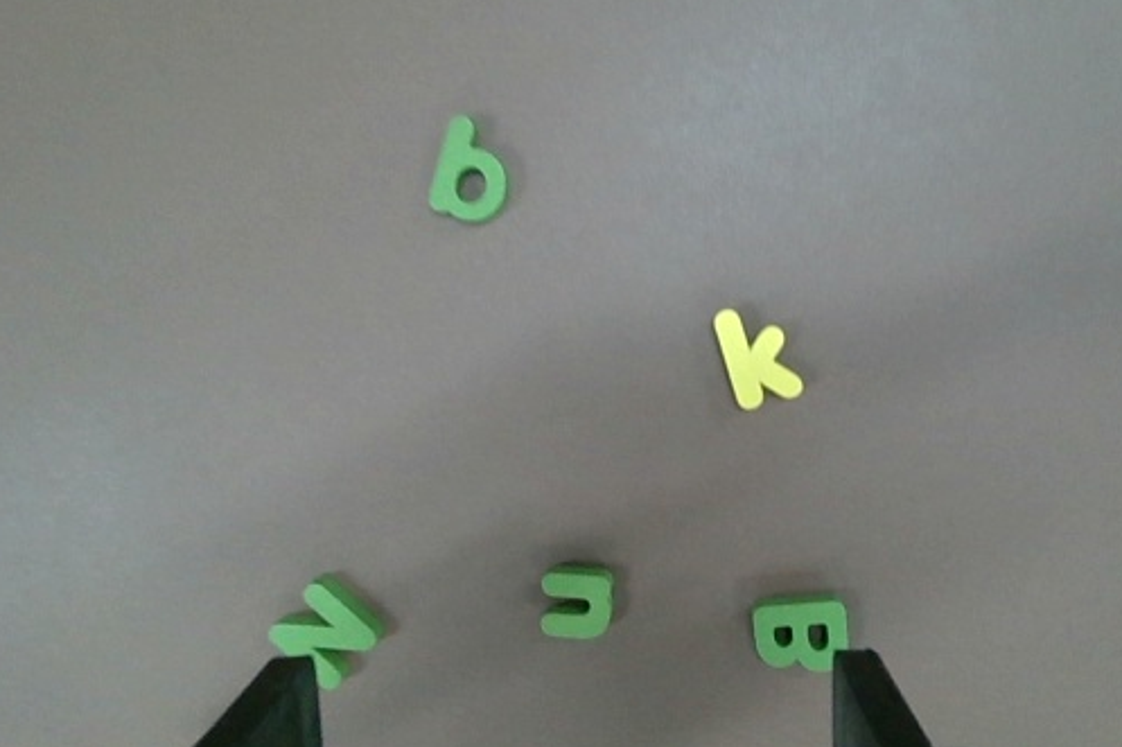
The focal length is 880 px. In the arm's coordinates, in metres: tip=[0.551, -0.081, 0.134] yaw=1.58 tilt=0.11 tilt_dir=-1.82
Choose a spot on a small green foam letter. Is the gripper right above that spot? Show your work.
Small green foam letter: pixel (581, 587)
Where the gripper would land: (640, 486)
Gap right in the image ≈ -0.020 m
Gap up in the image ≈ -0.034 m
Image right, in the arm's axes = (cos(yaw), sin(yaw)) = (cos(1.58), sin(1.58)) = (-0.009, 1.000)
Image up, in the arm's axes = (-sin(yaw), cos(yaw)) = (-1.000, -0.009)
Move = gap right × image right + gap up × image up = -0.020 × (-0.009, 1.000) + (-0.034) × (-1.000, -0.009) = (0.034, -0.020) m
Goal = tip + move = (0.551, -0.081) + (0.034, -0.020) = (0.585, -0.101) m
Distance to move = √(0.034² + (-0.020)²) = 0.039 m
Lined up (within 0.02 m)? 0.039 ≥ 0.02, so no
